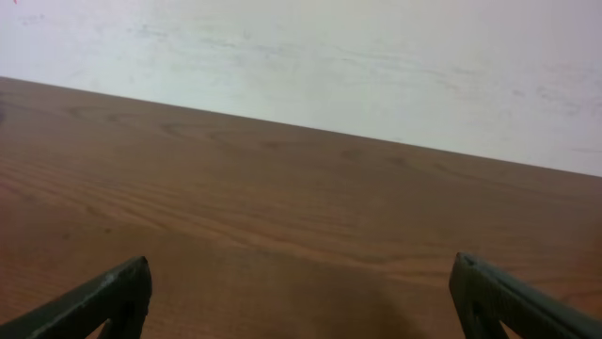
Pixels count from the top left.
<question>Determine whether the point at <189, 300> is positioned farther from the camera than the white wall located at <328, 56>.
Options: No | Yes</question>
<answer>No</answer>
<question>Determine whether the point at <356, 293> is positioned farther from the camera than the point at <185, 135>.
Options: No | Yes</question>
<answer>No</answer>
<question>Determine whether the point at <23, 225> is positioned farther from the camera than the point at <166, 128>.
Options: Yes | No</question>
<answer>No</answer>
